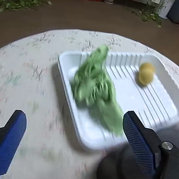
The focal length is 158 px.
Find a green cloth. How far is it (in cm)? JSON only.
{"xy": [95, 87], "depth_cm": 24.6}
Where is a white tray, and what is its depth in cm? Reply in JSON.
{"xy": [174, 105], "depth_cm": 31.3}
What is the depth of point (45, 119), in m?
0.239
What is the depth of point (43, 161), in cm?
19.3
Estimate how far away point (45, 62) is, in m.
0.325
